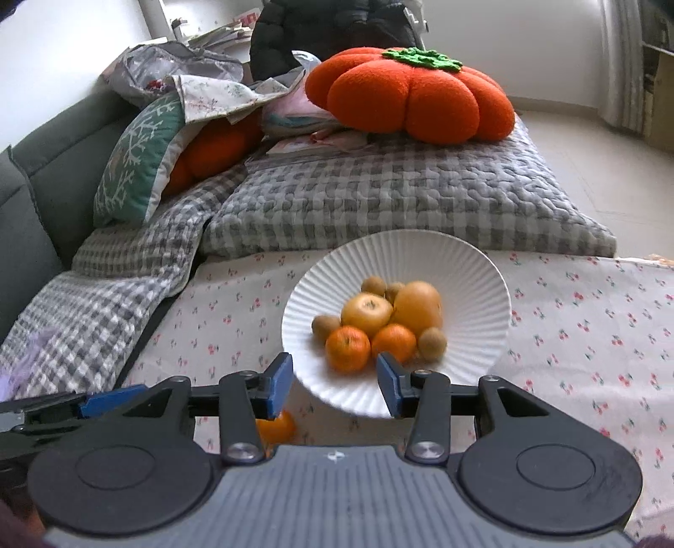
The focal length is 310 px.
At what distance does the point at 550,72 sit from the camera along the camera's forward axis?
4.445ft

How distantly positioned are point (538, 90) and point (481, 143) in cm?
197.1

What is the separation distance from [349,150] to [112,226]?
614 mm

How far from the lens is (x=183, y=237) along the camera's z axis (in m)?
0.46

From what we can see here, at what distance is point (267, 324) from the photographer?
36.2cm

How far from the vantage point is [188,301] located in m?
0.43

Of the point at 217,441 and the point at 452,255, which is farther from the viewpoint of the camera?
the point at 452,255

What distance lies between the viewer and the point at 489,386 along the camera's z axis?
0.269ft

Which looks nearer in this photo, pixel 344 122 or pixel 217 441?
pixel 217 441

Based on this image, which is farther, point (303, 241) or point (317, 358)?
point (303, 241)

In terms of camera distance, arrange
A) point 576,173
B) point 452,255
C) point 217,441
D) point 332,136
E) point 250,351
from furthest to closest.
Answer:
point 576,173 > point 332,136 > point 250,351 > point 452,255 > point 217,441

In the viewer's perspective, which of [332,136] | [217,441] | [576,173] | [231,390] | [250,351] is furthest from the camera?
[576,173]

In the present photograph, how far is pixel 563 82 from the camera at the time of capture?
1358mm

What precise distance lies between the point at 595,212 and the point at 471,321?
1103 mm

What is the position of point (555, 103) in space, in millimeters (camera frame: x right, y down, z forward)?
(1561, -1287, 1507)

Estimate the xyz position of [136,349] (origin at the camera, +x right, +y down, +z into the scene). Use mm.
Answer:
(-285, 90, 381)

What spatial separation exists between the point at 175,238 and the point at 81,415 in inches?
14.40

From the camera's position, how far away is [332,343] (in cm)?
25.5

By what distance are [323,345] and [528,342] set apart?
7.88 inches

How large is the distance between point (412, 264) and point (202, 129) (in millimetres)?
522

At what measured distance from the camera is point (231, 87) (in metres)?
0.55

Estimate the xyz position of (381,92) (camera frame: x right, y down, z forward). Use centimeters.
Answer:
(6.6, -27.1, 37.3)

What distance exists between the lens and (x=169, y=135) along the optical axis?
0.49 m
